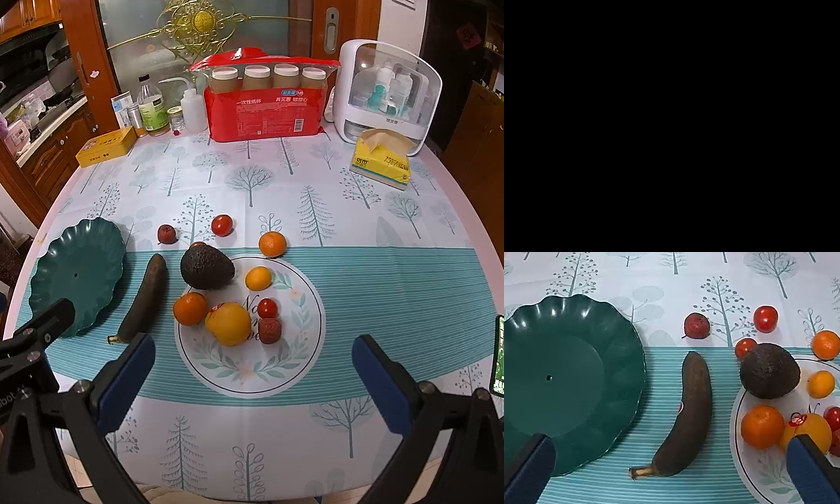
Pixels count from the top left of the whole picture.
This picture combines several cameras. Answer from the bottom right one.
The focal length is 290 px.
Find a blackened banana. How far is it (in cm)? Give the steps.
Pixel: (686, 417)
Edge pixels: (656, 476), (709, 370)
Apparent size = √((709 − 656)² + (476 − 370)²) = 119 px
Real size ≈ 12.3 cm
Depth = focal length × real size ÷ apparent size = 290 × 12.3 ÷ 119 = 30.0 cm
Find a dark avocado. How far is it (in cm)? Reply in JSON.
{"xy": [769, 370], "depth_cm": 27.6}
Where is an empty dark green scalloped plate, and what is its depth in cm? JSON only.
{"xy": [554, 381], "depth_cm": 32.4}
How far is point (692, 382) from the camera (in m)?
0.30
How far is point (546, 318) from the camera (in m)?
0.36
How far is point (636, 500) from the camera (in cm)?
26.1
